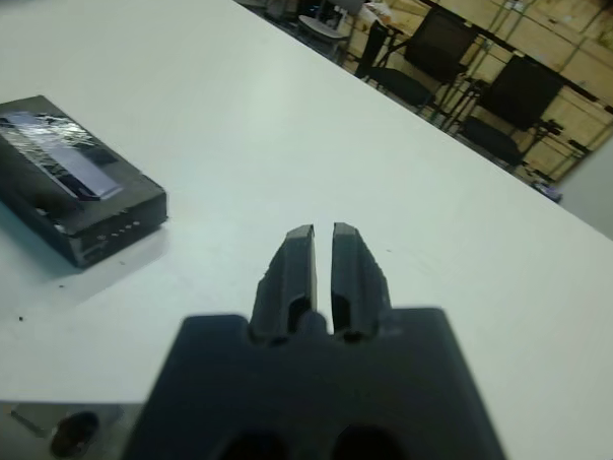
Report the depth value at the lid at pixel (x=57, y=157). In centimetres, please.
17.6cm

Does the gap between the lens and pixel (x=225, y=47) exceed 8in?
Yes

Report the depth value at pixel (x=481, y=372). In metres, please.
0.200m

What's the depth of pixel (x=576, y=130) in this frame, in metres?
1.916m

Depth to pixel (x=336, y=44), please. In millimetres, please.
2293mm

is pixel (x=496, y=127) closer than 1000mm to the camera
No

